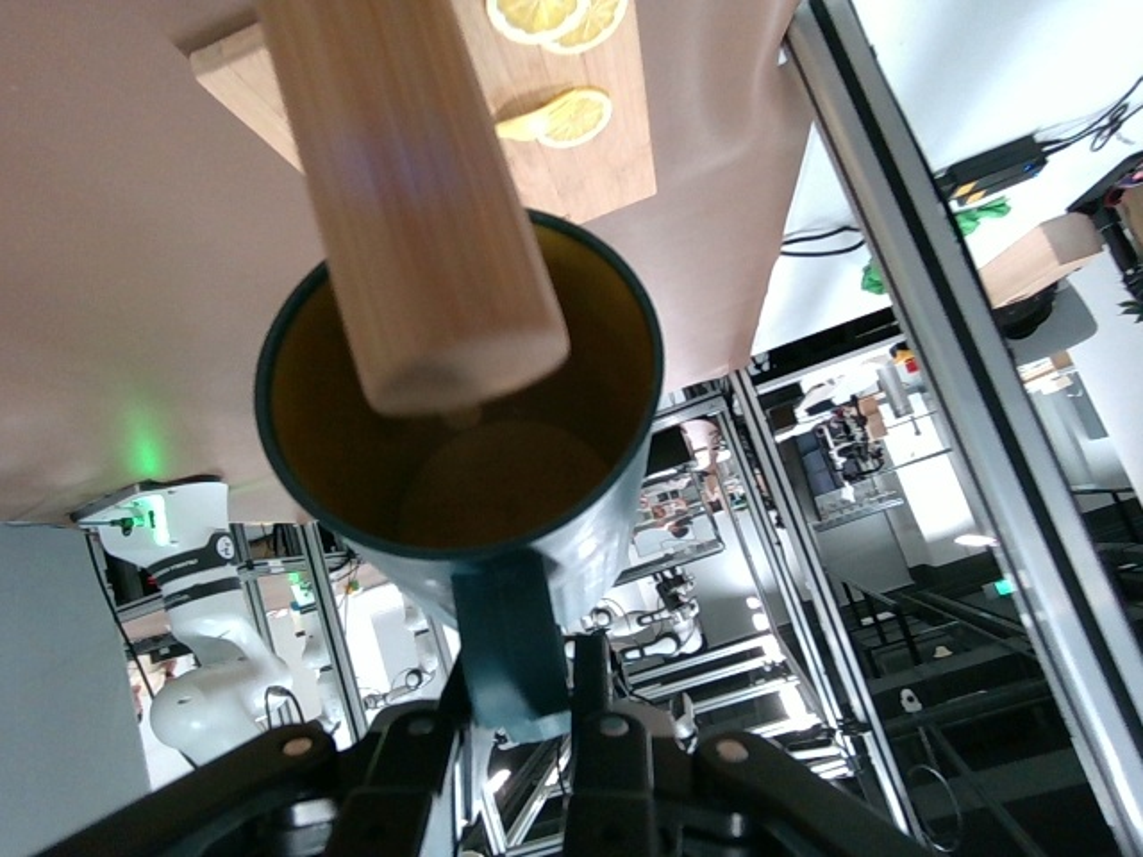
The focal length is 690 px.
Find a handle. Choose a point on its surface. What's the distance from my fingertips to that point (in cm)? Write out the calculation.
Where the fingertips would meet: at (533, 697), depth ~ 16.4 cm
Handle: at (442, 286), depth ~ 7.4 cm
Ahead = object depth - fingertip depth = 7.4 - 16.4 = -9.0 cm
Right of the fingertips ~ -0.4 cm
Down from the fingertips ~ -7.8 cm
Total distance = sqrt(ahead**2 + right**2 + down**2) = sqrt((-9.0)**2 + (-0.4)**2 + (-7.8)**2) = 11.9 cm
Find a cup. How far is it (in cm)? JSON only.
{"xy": [493, 509], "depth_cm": 21.1}
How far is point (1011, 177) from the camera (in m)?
0.94
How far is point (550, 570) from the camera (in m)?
0.14
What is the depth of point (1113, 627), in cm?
38.9
